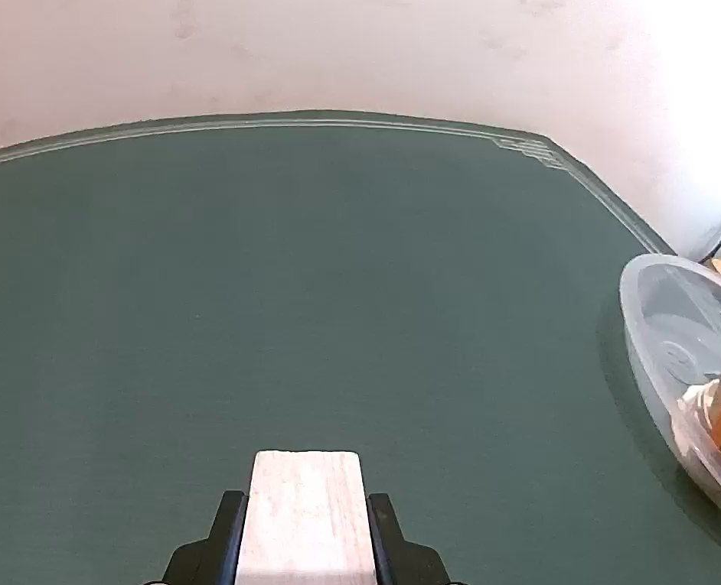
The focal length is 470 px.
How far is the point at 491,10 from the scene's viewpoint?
45.0 centimetres

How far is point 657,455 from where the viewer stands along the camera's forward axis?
0.658ft

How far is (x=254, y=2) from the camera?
15.87 inches

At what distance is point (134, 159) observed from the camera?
1.142 ft

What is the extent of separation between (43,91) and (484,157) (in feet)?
1.508

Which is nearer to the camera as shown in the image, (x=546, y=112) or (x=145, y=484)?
(x=145, y=484)

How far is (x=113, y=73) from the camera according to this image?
1.332ft

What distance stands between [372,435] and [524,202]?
0.277 m

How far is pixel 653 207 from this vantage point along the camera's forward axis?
667 mm

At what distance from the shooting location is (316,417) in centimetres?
18.7

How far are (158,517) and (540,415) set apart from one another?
0.173 metres

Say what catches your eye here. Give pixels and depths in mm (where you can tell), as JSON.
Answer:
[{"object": "pale white wooden block", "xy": [307, 523], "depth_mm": 94}, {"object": "clear plastic bowl", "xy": [676, 293]}, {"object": "green table mat", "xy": [148, 339], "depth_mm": 205}]

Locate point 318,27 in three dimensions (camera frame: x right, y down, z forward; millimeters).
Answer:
(-34, -278, 434)

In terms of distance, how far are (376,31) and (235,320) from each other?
0.379m

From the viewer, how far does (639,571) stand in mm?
150

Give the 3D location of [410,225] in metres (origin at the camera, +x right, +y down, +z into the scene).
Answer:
(0.034, -0.045, 0.316)

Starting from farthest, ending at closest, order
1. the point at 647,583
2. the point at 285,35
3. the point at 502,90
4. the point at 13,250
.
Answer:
the point at 502,90, the point at 285,35, the point at 13,250, the point at 647,583

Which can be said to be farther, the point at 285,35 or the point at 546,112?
the point at 546,112
